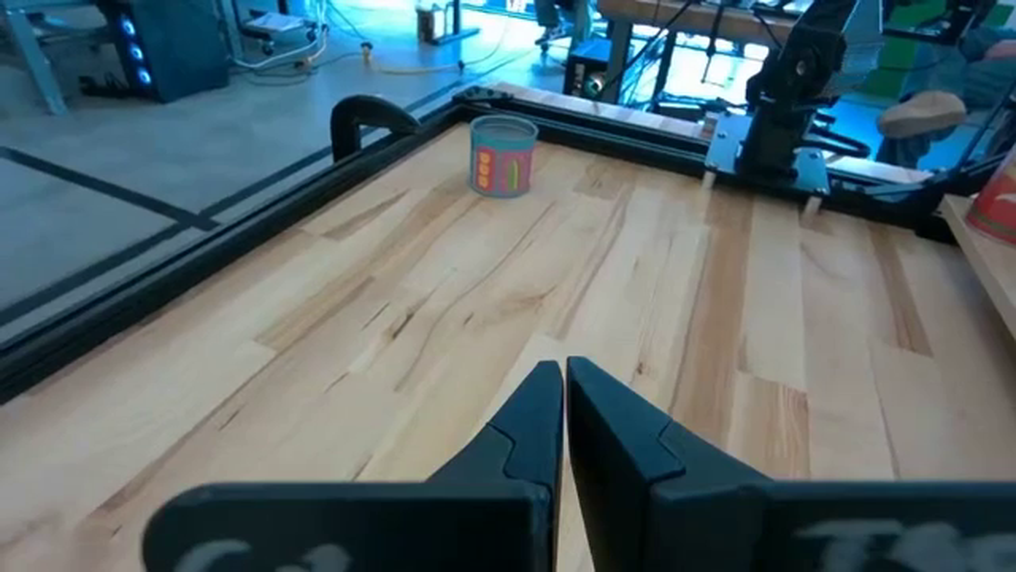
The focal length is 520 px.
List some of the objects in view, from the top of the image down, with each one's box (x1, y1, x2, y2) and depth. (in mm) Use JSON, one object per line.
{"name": "black computer tower", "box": [98, 0, 229, 102], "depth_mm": 2803}
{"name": "black computer tower", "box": [562, 38, 611, 99], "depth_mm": 2496}
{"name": "blue tin can", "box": [470, 116, 538, 199], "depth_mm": 472}

